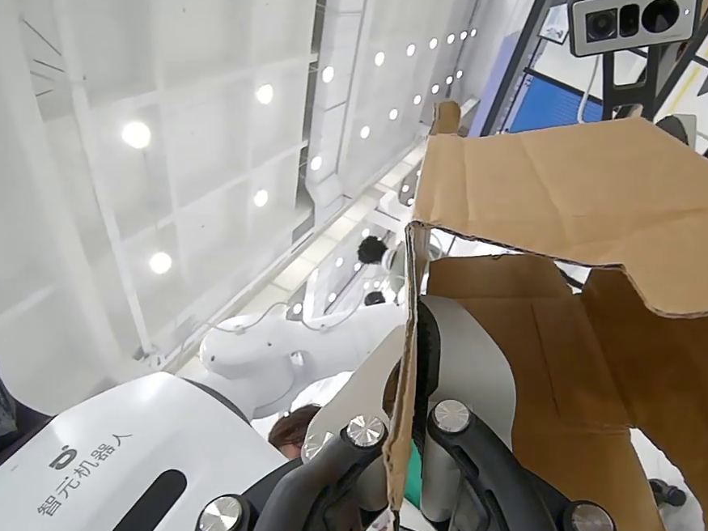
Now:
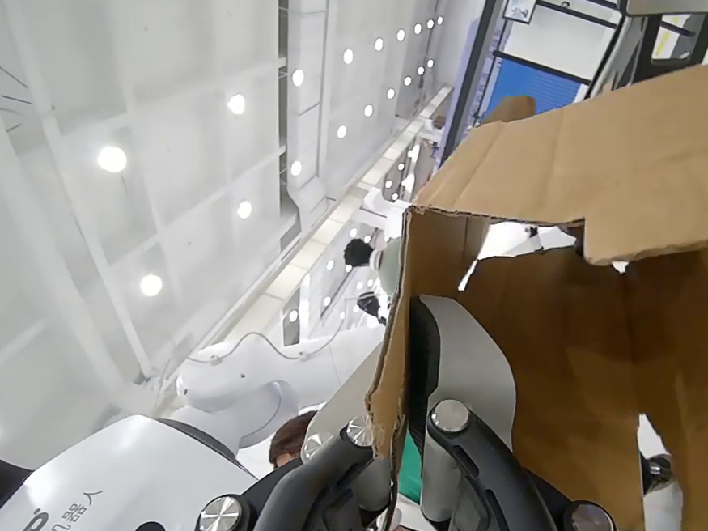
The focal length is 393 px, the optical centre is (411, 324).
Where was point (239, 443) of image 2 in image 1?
[253, 413]
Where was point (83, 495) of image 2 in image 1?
[112, 437]
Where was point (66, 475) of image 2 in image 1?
[92, 419]
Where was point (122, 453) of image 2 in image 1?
[149, 404]
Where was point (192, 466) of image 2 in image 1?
[215, 423]
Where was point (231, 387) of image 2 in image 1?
[252, 356]
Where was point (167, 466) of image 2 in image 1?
[192, 420]
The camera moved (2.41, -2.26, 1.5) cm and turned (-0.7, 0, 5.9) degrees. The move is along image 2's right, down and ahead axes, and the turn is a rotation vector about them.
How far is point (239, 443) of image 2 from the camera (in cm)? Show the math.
Match in image 1: (253, 413)
Lens distortion: small
With the camera's turn undone = (253, 413) rotated by (0.7, 0, -5.9) degrees = (263, 424)
Disparity in x = 263 - 239 = 24 px
Pixels from centre = 263 - 411 = -148 px
Depth = (focal length · move right - pixels from centre · move ahead) / disparity = (393 · 2.41 - (-148) · 1.5) / 24 = (947.13 - (-222)) / 24 = 1169.13 / 24 = 48.7 cm
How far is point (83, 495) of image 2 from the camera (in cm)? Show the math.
Match in image 1: (112, 437)
Lens distortion: small
With the camera's turn undone = (112, 437) rotated by (0.7, 0, -5.9) degrees = (126, 462)
Disparity in x = 126 - 83 = 43 px
Pixels from centre = 126 - 411 = -285 px
Depth = (focal length · move right - pixels from centre · move ahead) / disparity = (393 · 2.41 - (-285) · 1.5) / 43 = (947.13 - (-427.5)) / 43 = 1374.63 / 43 = 32.0 cm
